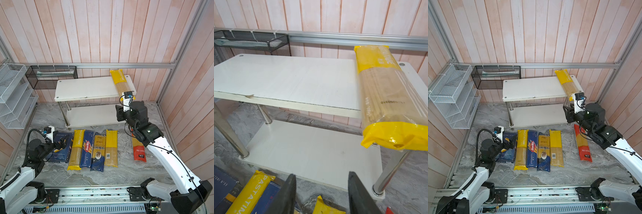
Prompt: I need to line up with the pasta bag at (391, 92). How far sideways?
Response: 9.6 cm right

Prompt: find the forward offset of the pasta bag at (391, 92) from the fingertips along the approach axis
Response: 9.3 cm

